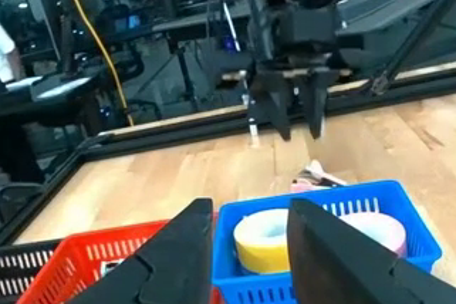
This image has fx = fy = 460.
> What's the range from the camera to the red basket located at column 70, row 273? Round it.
41 centimeters
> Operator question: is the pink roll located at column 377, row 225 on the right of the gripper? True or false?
True
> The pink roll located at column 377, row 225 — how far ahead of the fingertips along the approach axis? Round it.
20 centimeters
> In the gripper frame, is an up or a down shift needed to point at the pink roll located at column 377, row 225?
Down
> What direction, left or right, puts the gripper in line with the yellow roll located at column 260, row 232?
Right
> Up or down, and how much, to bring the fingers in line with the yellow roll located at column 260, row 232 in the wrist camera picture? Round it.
14 centimeters down
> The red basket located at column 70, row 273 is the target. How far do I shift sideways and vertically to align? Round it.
13 centimeters to the left, 20 centimeters down
